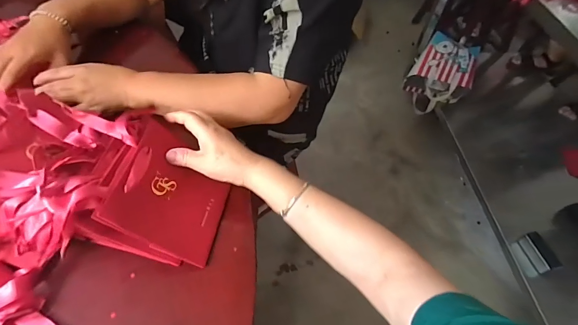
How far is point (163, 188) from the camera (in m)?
0.41
